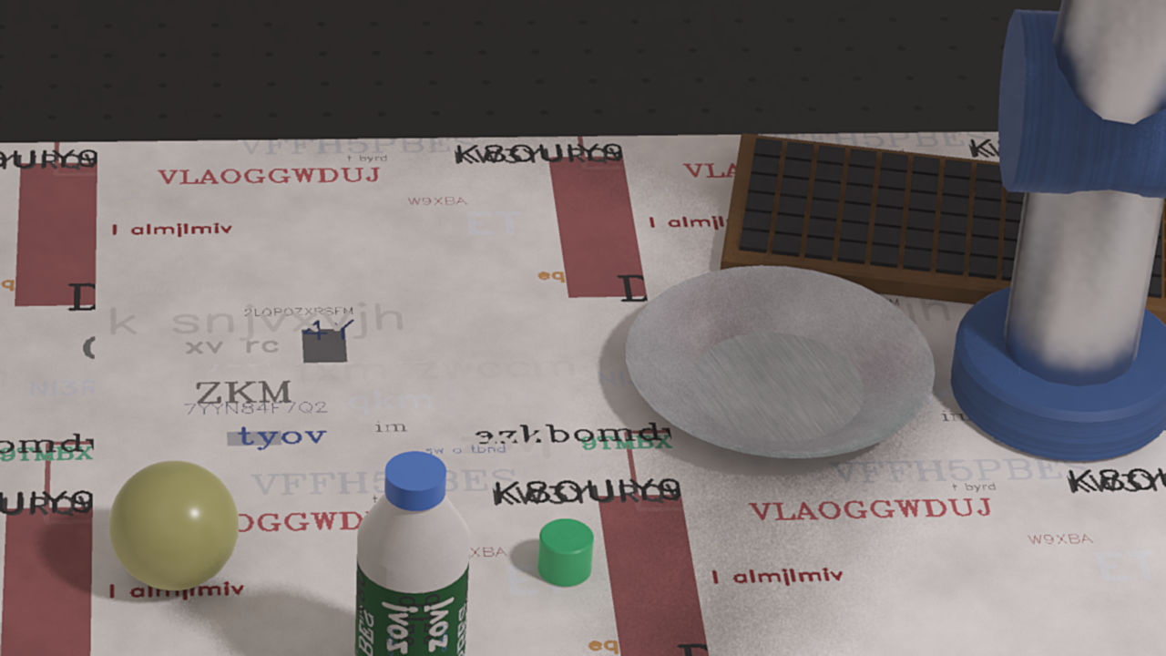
which is deeper the bottle seen at x=412, y=565 or the plate seen at x=780, y=362
Format: JSON
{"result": "plate"}

Measure the straight-line distance from the plate seen at x=780, y=362 to the cylinder seen at x=566, y=552. Use m. Format: JSON
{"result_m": 0.23}

Distance of point x=182, y=567 from the lens? Use m. Format: JSON
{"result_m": 1.94}

How far from point x=193, y=61 is the ball seen at x=173, y=525? Use m. Format: JSON
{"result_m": 2.08}

